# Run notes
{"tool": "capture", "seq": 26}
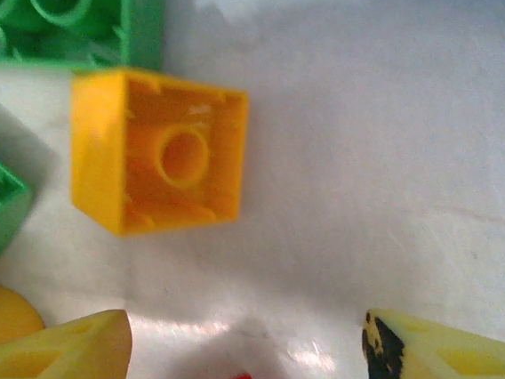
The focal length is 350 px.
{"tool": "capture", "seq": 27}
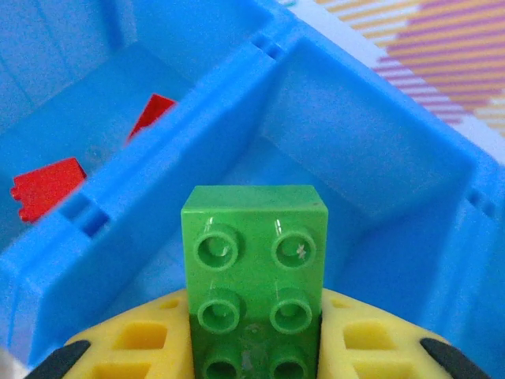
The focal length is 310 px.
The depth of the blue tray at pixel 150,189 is 14 centimeters.
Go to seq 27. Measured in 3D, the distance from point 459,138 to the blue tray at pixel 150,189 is 18 centimeters.
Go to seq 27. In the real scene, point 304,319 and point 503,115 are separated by 27 centimeters, point to point.
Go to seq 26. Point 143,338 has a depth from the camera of 10 centimeters.
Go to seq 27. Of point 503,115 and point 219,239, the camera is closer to point 219,239.
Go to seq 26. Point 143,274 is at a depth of 10 centimeters.
